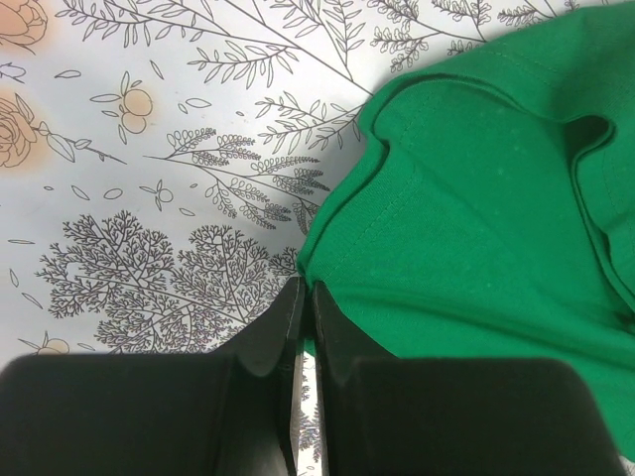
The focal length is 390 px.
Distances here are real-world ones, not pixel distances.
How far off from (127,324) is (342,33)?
15.5 centimetres

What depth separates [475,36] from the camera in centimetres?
16.1

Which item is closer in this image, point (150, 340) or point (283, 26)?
point (283, 26)

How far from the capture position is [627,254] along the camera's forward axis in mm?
197

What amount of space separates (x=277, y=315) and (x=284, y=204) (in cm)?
7.6

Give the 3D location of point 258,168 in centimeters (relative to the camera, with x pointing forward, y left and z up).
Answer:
(16.3, 2.1, 3.1)

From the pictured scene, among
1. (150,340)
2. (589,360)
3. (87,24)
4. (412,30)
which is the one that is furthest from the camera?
(589,360)

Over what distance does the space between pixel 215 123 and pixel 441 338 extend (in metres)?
0.145

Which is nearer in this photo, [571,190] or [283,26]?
[283,26]

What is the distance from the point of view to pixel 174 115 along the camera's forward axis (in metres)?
0.149

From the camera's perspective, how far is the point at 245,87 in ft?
0.495

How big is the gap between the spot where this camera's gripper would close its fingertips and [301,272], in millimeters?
13

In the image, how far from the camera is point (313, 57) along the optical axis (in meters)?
0.152

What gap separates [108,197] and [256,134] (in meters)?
0.065

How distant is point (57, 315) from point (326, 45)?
0.529 feet

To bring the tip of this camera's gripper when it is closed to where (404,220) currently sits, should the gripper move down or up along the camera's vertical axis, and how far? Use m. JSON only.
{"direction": "up", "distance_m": 0.027}

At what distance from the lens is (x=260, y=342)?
0.279 ft

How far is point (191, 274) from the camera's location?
17.4 centimetres

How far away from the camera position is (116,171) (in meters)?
0.152

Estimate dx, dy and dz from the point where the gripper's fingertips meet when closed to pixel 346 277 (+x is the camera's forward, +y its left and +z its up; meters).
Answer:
(0.020, -0.017, 0.003)

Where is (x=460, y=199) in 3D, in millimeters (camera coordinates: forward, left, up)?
(174, -68, 19)

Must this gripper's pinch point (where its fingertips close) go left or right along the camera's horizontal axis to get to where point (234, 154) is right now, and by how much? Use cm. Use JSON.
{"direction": "left", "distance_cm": 2.9}

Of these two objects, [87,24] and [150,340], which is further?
[150,340]

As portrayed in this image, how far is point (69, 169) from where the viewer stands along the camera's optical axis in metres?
0.149

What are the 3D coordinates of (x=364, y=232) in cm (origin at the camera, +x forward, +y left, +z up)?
(16.4, -2.3, 0.4)

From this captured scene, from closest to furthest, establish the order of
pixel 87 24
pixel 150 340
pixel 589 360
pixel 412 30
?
1. pixel 87 24
2. pixel 412 30
3. pixel 150 340
4. pixel 589 360

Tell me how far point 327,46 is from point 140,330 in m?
0.148
